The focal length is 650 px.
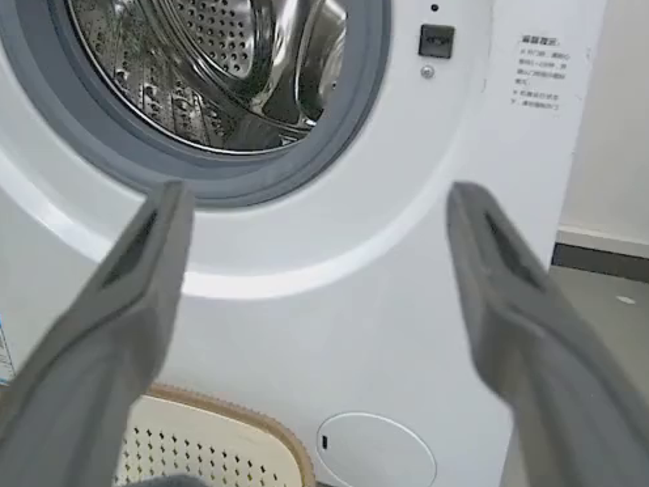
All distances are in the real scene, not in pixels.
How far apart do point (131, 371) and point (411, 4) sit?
1.242 ft

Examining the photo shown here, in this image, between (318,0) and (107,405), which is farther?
(318,0)

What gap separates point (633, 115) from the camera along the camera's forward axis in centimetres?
87.0

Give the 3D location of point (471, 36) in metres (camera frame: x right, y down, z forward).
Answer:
(0.096, -0.135, 0.407)

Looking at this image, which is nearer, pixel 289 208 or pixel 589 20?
pixel 589 20

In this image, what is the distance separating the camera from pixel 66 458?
70 mm

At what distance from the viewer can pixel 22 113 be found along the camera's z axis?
22.12 inches

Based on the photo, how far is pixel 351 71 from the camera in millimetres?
444

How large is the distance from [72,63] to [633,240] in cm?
81.5

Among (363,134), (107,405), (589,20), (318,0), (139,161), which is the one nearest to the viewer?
(107,405)

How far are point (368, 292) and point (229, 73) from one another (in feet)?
1.554

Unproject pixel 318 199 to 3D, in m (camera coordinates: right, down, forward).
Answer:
(-0.005, -0.036, 0.513)

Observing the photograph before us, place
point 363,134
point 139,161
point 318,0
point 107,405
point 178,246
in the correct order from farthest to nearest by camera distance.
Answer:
point 318,0 > point 139,161 > point 363,134 > point 178,246 > point 107,405

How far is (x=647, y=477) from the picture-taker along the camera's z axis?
67mm

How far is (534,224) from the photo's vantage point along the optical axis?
0.449 meters

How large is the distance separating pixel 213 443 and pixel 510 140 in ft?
1.244

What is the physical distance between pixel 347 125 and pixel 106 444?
1.344 ft

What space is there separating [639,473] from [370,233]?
0.445 meters

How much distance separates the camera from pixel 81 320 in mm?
84

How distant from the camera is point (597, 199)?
954mm

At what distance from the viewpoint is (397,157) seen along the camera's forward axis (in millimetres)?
473

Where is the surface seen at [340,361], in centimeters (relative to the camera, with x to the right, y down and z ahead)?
(1.4, 10.1, 57.1)
